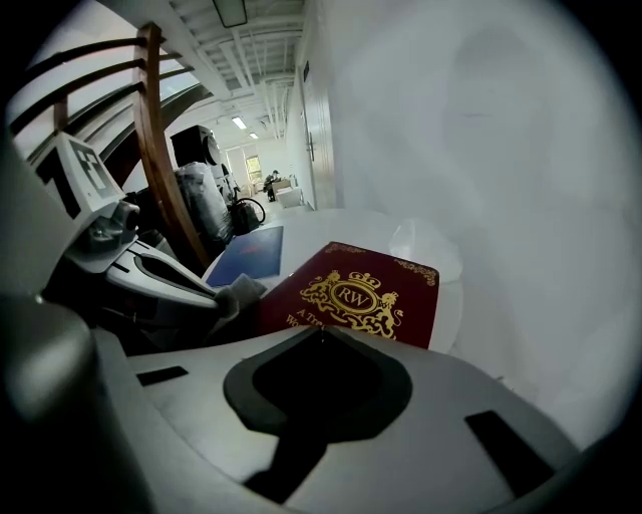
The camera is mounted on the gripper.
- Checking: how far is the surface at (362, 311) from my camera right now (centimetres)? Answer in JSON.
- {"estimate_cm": 12.9}
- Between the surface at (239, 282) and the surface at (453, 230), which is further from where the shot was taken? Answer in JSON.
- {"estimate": "surface at (453, 230)"}
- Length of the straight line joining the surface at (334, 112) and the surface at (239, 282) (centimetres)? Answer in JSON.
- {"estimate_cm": 104.0}
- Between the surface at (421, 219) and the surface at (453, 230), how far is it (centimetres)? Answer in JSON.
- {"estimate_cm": 11.1}
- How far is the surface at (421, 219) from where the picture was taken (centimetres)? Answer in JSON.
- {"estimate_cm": 39.5}
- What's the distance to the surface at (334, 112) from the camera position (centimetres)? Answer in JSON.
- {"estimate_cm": 71.0}
